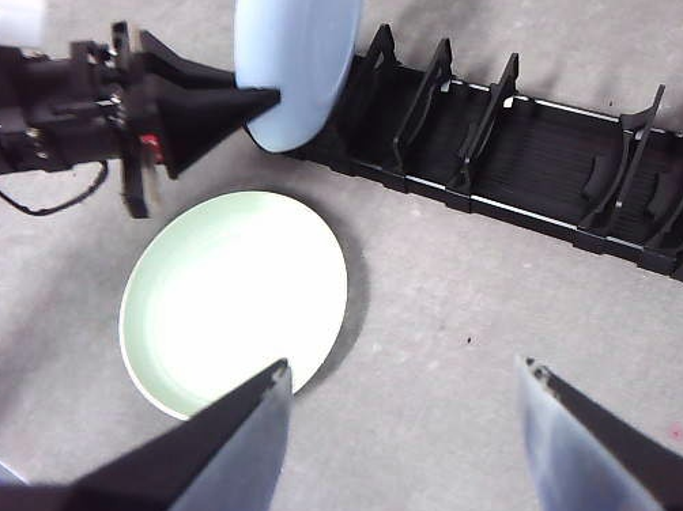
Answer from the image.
Going 19 centimetres along the direction the fingers point: short of the green plate located at (236,292) still?
=> Yes
distance left right from fingers to the green plate located at (236,292)?
=> 15.7 centimetres left
How far must the end effector travel sideways and vertically to aim directly at the blue plate located at (298,33)?
=> 7.6 centimetres left / 6.3 centimetres up
Is the rack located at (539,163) within a radius of 100 centimetres around the gripper fingertips?
=> Yes
How far in front of the end effector tip, along its axis, is the blue plate located at (298,33)?
=> 32.4 centimetres
